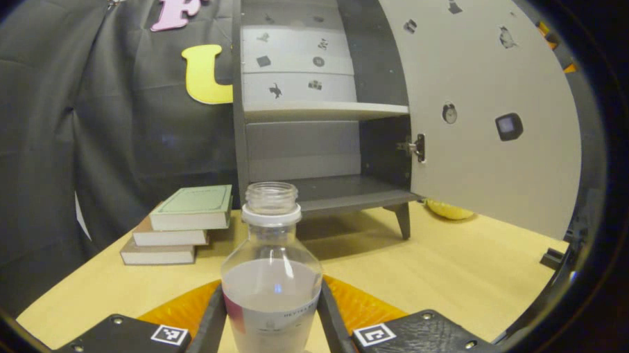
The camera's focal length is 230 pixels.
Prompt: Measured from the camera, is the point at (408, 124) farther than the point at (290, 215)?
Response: yes

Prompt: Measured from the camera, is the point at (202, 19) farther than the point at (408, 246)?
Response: yes

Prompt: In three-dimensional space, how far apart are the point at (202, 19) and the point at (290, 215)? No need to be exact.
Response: 1.13 metres

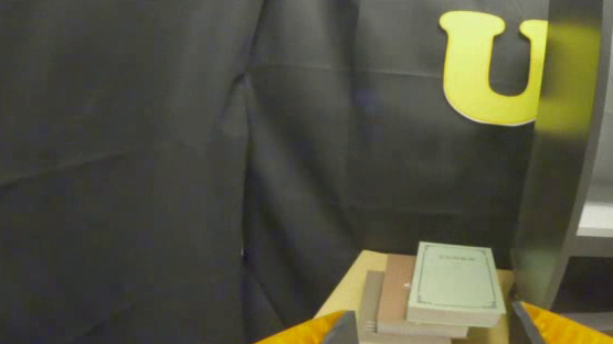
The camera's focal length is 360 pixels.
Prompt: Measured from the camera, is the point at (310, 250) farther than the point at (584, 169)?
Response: yes

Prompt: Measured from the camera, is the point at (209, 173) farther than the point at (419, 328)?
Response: yes

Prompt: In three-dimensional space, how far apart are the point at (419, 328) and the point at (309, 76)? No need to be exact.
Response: 0.72 metres

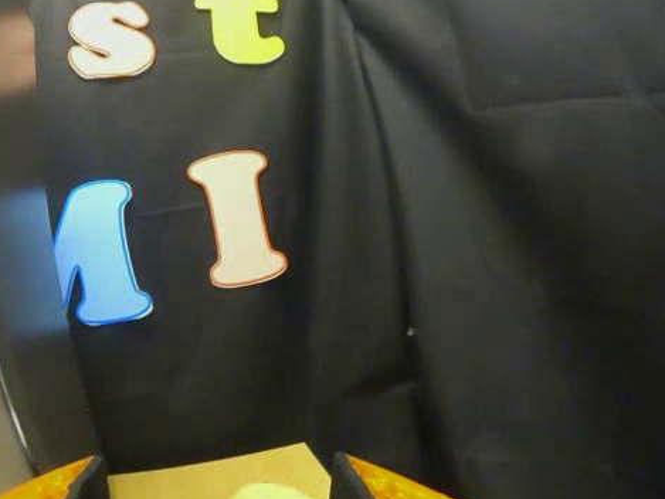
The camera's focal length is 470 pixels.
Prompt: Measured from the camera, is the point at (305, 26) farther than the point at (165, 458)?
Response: yes

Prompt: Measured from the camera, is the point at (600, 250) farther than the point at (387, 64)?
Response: no

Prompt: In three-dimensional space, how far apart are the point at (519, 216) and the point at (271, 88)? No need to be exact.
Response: 0.61 metres

